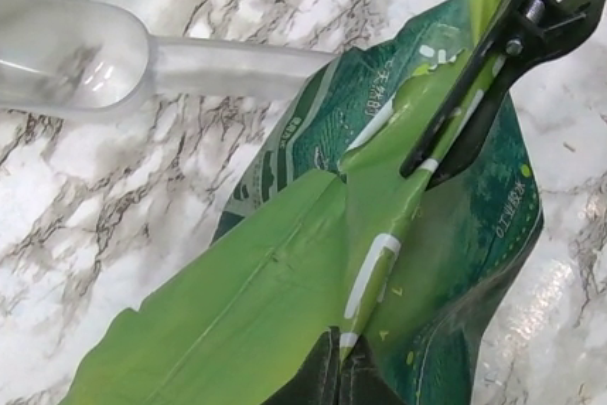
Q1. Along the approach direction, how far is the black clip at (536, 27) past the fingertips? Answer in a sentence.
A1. The remaining forward travel before the fingers are even with the black clip at (536, 27) is 5.3cm.

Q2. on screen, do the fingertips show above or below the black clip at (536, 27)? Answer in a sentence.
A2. The fingertips appear below the black clip at (536, 27) in the picture.

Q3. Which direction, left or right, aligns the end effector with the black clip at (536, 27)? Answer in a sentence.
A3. The lateral correction needed for the black clip at (536, 27) is to the right.

